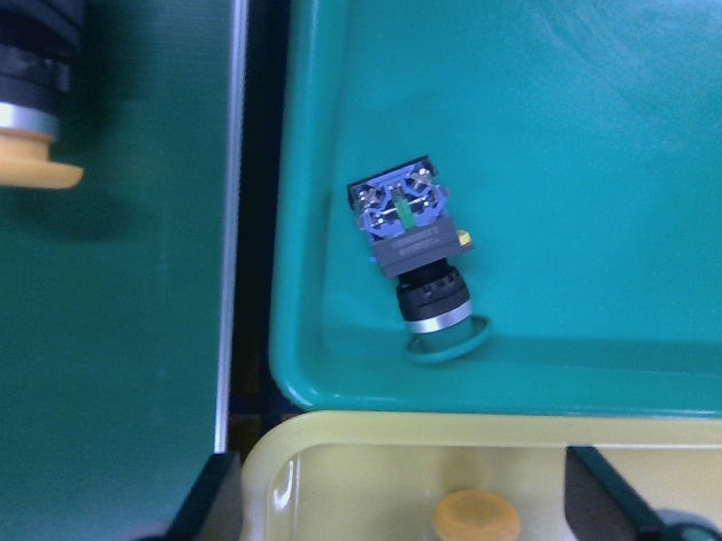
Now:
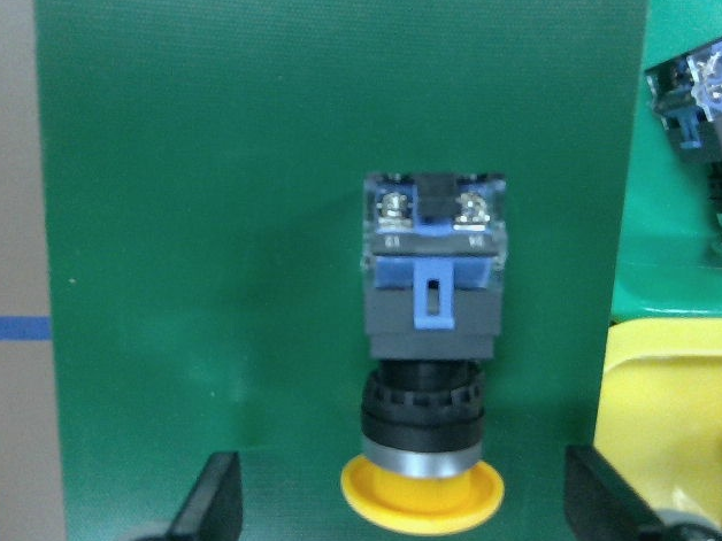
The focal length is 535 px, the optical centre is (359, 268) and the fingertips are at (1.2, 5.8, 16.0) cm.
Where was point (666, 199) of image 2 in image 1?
[375, 298]
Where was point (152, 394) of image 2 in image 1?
out of view
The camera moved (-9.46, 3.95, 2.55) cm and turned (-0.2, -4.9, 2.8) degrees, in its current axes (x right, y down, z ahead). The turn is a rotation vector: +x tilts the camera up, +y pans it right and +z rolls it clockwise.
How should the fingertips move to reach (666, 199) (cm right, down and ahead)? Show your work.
In image 1: (375, 298)
Lens distortion: small
Without the rotation = (375, 298) rotated by (0.2, 4.9, -2.8) degrees = (422, 294)
Shift in x = 422 - 666 = -244 px
Pixels from centre = 422 - 359 = 63 px
Depth = (focal length × move right - pixels from centre × move ahead) / shift = (535 × (-9.46) - 63 × 2.55) / (-244) = (-5061.1 - 160.65) / (-244) = -5221.75 / (-244) = 21.4 cm
Right of the camera = (x - centre x) × depth / focal length = (666 - 359) × 21.4 / 535 = 12.3 cm
Down from the camera = (y - centre y) × depth / focal length = (199 - 268) × 21.4 / 535 = -2.8 cm
Offset = (right, down, depth) - fingertips = (12.3, -2.8, 21.4) - (1.2, 5.8, 16.0) = (11.1, -8.6, 5.4) cm
Would closing now pinch that exact spot? no
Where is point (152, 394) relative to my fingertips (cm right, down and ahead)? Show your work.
In image 1: out of view, so can't triangulate
Depth by eye ≈ 14.5 cm
Right of the camera = (x - centre x) × depth / focal length = (152 - 359) × 14.5 / 535 = -5.6 cm
Down from the camera = (y - centre y) × depth / focal length = (394 - 268) × 14.5 / 535 = 3.4 cm
Offset = (right, down, depth) - fingertips = (-5.6, 3.4, 14.5) - (1.2, 5.8, 16.0) = (-6.8, -2.4, -1.5) cm
Would closing now pinch that exact spot? no
